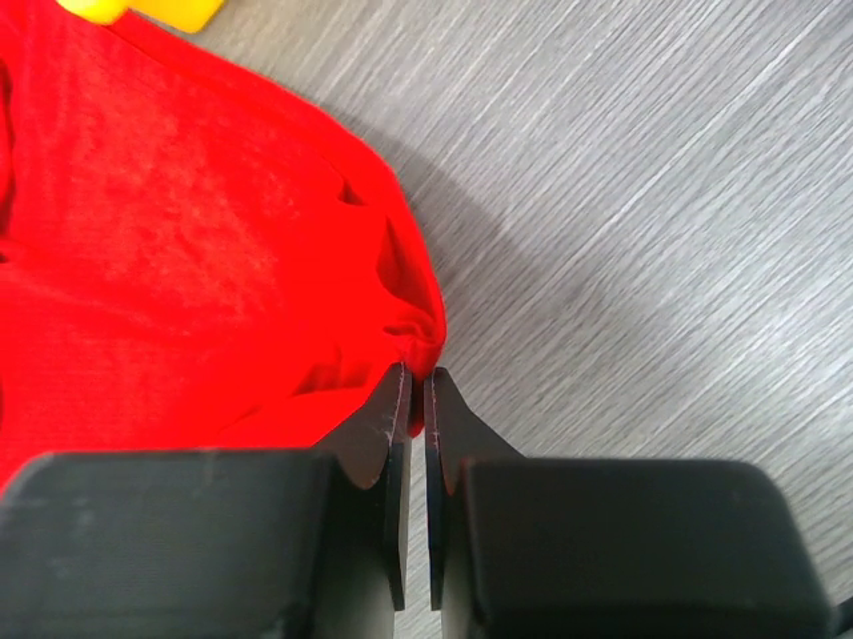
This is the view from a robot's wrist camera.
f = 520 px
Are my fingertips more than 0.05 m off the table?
Yes
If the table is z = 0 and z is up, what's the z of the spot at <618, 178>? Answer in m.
0.000 m
